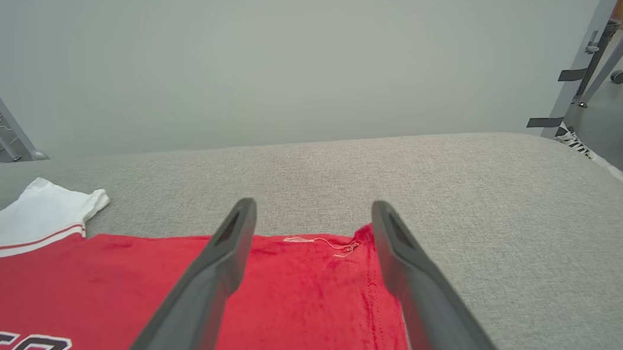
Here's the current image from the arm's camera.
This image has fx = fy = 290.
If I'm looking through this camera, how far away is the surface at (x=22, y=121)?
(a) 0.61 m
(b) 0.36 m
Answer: a
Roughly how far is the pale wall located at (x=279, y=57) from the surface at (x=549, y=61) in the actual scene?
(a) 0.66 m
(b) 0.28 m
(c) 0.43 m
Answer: c
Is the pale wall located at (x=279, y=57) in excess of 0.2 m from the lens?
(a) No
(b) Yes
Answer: b
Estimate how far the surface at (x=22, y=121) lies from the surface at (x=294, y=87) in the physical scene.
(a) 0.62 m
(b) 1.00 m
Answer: a
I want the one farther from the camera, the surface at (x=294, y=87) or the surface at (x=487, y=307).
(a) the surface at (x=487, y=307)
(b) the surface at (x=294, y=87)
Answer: b
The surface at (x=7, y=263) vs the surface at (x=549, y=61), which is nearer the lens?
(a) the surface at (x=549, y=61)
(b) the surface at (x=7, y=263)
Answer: b
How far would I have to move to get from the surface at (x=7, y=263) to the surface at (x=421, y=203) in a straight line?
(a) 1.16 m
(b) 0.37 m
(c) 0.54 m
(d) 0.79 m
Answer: b
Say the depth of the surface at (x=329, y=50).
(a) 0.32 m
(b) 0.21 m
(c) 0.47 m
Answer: c
